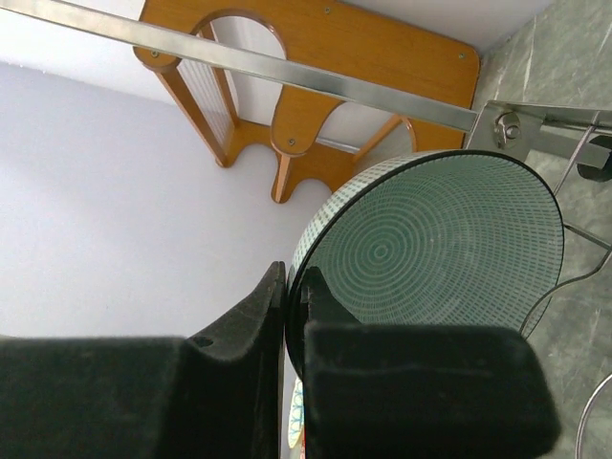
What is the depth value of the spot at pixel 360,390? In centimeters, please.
3.1cm
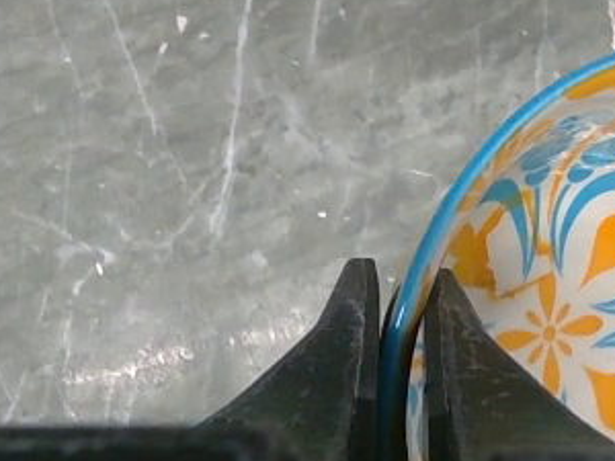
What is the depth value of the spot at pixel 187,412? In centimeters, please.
38.3cm
